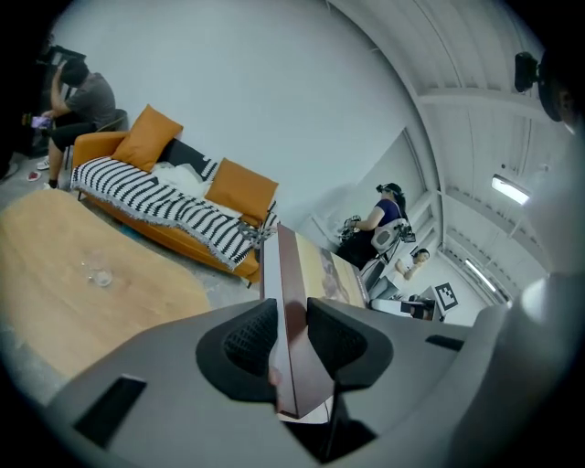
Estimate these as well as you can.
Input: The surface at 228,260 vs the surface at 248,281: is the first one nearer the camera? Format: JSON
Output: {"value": true}
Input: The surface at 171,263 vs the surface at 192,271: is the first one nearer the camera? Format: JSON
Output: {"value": true}
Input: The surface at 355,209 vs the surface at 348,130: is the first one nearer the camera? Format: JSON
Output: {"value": false}
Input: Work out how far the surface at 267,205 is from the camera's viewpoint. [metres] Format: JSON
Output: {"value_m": 1.2}
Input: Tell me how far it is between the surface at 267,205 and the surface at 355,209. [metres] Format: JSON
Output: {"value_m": 1.4}
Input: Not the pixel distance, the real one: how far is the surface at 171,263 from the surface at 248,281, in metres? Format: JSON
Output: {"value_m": 0.9}
